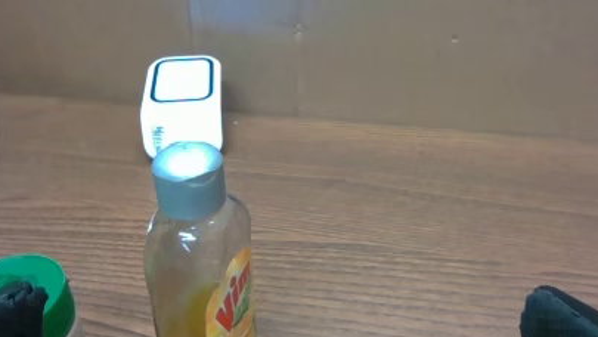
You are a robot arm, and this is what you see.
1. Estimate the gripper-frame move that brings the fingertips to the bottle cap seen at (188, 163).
left: 0.046 meters / down: 0.027 meters / forward: 0.110 meters
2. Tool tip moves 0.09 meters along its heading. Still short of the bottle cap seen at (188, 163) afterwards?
yes
